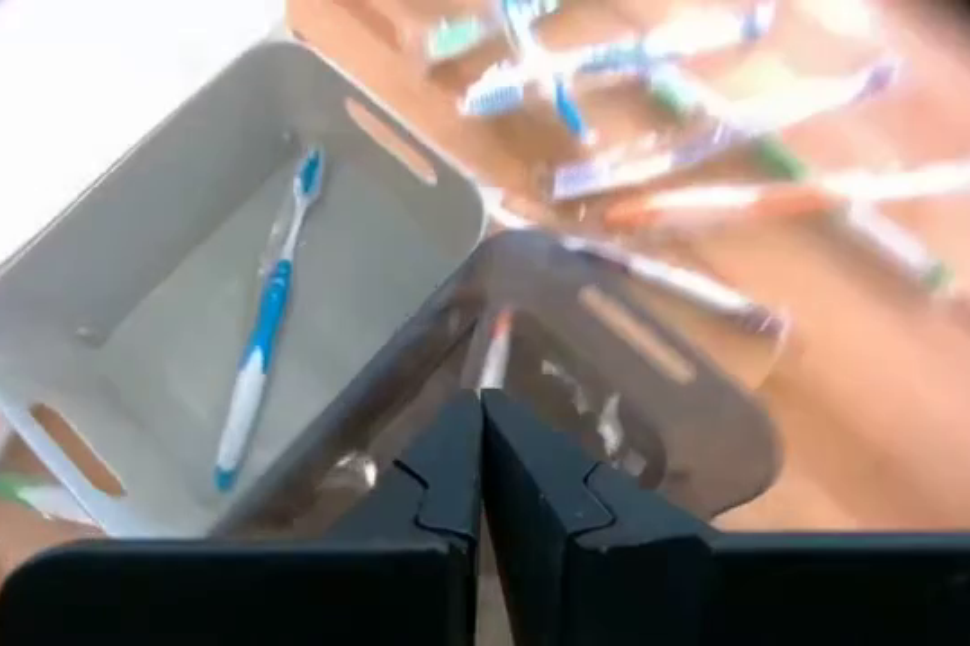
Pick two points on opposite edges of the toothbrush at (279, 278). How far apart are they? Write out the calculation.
Real size: about 18.0 cm
Endpoints: (220, 489), (316, 150)
Size in pixels = sqrt((316 - 220)^2 + (489 - 150)^2) = 352 px
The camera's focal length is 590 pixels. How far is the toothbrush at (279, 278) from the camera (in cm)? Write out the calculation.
Distance from the camera = focal length * real size / size in pixels = 590 * 18.0 / 352 = 30.2 cm
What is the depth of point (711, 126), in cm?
32.4
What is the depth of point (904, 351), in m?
0.295
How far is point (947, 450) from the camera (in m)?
0.283
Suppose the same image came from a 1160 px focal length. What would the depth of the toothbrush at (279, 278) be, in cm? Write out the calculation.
Distance from the camera = focal length * real size / size in pixels = 1160 * 18.0 / 352 = 59.3 cm
